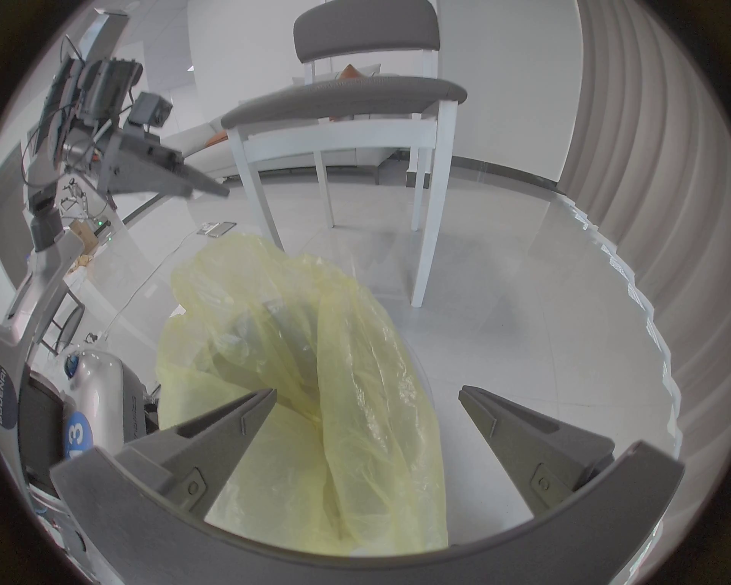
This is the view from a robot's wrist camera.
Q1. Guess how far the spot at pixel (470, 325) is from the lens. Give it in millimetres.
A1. About 443 millimetres from the camera.

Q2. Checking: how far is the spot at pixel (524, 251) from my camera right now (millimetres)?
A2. Roughly 632 millimetres.

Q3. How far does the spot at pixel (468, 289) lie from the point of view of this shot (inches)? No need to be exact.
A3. Approximately 20 inches.

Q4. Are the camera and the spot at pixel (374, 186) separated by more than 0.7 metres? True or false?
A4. true

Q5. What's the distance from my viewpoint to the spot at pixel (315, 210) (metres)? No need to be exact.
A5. It's about 0.92 metres away.

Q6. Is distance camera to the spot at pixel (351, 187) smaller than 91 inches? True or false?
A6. true

